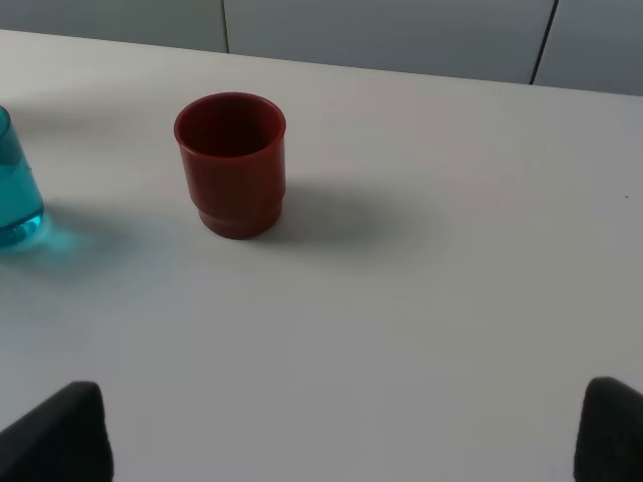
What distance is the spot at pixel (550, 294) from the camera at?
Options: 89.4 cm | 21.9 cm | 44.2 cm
44.2 cm
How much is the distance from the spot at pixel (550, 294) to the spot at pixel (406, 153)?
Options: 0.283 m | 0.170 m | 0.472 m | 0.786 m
0.170 m
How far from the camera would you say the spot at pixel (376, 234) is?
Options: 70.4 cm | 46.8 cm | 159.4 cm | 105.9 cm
46.8 cm
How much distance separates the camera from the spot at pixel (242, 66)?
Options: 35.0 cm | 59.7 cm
59.7 cm
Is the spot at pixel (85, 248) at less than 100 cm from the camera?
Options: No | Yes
Yes
